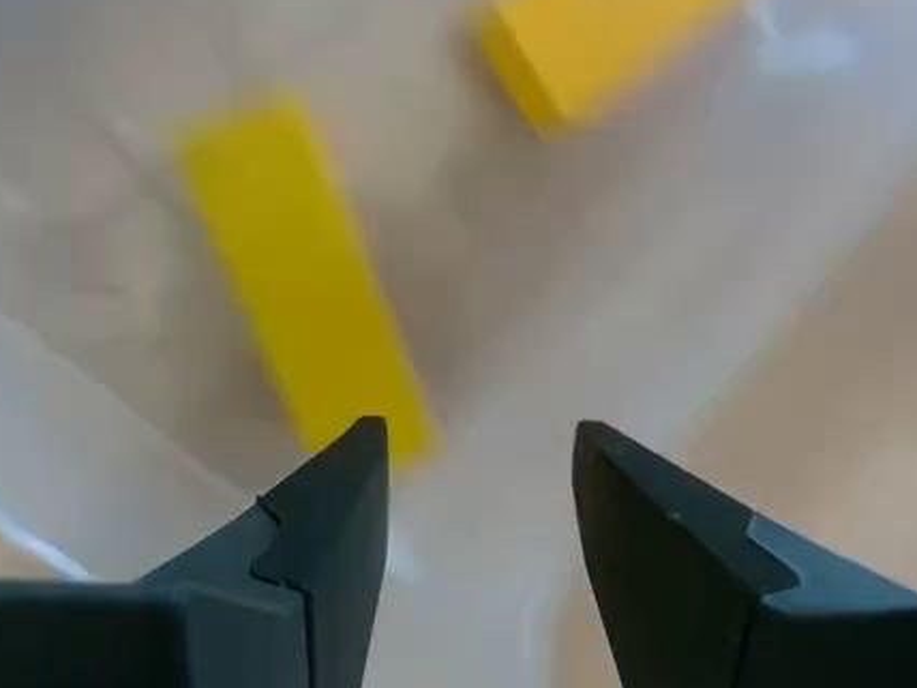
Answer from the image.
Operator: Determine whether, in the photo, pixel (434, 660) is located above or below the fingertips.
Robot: In the photo, pixel (434, 660) is below the fingertips.
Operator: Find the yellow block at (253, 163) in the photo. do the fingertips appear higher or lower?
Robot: In the photo, the fingertips appear lower than the yellow block at (253, 163).
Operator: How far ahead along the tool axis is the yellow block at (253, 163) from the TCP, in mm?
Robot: Around 36 mm forward.
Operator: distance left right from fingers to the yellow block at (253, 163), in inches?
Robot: About 1.6 in left.
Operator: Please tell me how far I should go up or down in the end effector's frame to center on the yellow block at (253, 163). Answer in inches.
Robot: It's 1.6 in up in the gripper's frame.
